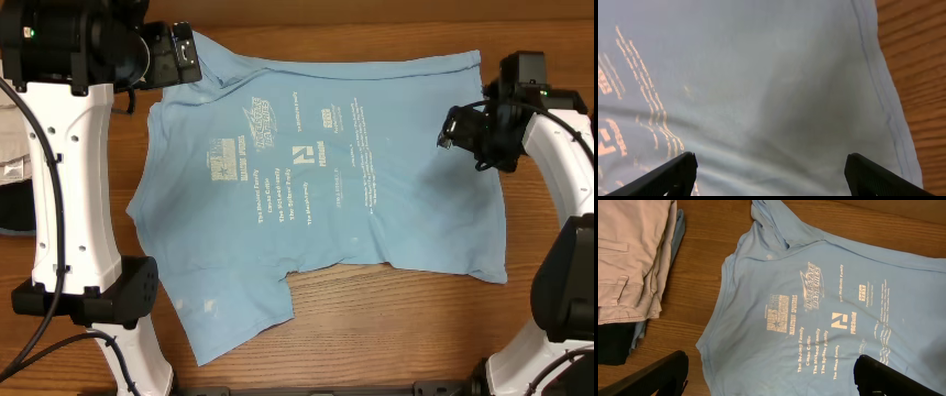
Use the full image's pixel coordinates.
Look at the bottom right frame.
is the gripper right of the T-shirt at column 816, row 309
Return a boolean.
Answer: False
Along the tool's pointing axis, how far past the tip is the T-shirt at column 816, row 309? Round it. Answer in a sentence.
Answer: The T-shirt at column 816, row 309 is 32cm ahead.
